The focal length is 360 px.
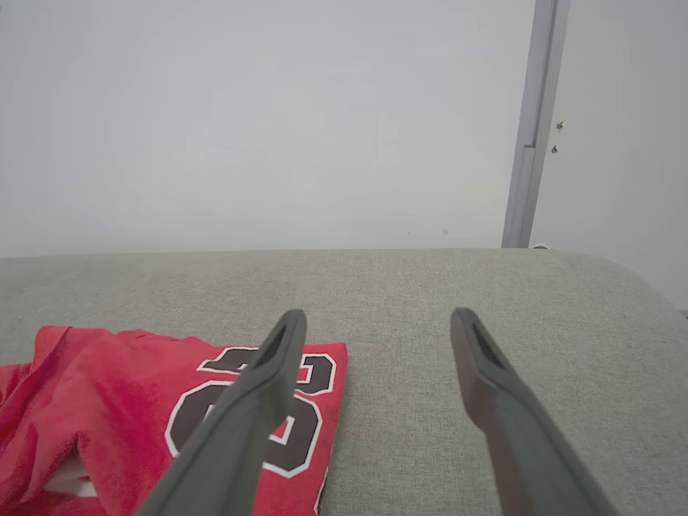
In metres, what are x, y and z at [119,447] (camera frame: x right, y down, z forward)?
(-0.109, 0.092, 0.178)

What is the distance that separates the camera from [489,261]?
16.09 inches

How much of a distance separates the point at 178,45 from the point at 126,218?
12.96 inches

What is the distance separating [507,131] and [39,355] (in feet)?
1.98

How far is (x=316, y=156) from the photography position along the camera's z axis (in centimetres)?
59.3

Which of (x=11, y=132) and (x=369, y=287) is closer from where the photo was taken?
(x=369, y=287)

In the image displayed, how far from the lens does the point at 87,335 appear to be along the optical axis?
9.89 inches

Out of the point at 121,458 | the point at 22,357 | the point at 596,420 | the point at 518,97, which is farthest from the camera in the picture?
the point at 518,97

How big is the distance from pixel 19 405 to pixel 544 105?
0.67m

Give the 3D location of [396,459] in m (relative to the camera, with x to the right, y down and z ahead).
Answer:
(0.032, 0.123, 0.216)

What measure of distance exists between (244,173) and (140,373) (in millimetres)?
457

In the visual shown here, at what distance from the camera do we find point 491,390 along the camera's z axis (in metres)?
0.07

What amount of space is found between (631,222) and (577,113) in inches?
9.80

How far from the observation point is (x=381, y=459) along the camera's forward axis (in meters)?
0.22

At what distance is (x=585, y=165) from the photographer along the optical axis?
23.01 inches

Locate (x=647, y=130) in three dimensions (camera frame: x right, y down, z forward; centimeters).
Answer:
(50.5, -21.3, 54.8)

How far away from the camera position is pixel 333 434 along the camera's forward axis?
20.5cm

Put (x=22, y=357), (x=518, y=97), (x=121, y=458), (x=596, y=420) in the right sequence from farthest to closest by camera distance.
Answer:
(x=518, y=97)
(x=22, y=357)
(x=596, y=420)
(x=121, y=458)

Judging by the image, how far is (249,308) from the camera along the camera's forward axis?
35.5 centimetres

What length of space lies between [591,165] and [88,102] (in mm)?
843

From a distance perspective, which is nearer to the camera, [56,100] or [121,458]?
[121,458]

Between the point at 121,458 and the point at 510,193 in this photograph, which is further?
the point at 510,193

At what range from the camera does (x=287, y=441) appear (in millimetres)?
188
